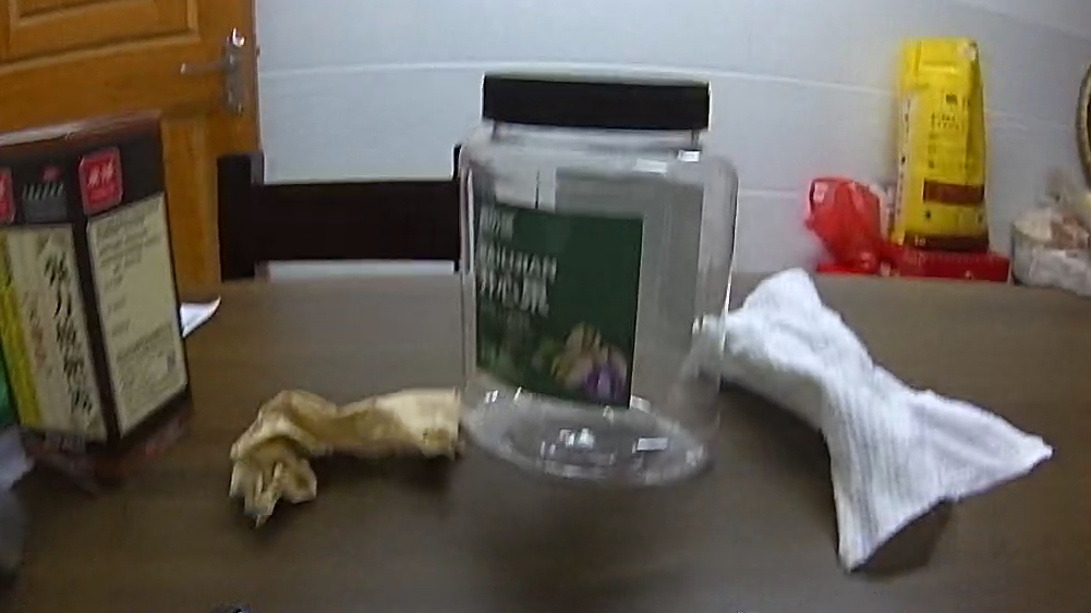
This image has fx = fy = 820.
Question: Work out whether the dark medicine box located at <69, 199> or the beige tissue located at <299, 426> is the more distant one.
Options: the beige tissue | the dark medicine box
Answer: the beige tissue

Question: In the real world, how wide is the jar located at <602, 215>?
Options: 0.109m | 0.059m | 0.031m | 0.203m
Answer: 0.109m

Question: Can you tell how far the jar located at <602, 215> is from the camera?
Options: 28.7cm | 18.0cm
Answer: 28.7cm

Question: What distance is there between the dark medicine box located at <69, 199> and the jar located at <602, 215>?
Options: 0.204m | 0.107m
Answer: 0.204m

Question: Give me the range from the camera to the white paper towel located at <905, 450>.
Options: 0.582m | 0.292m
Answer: 0.292m

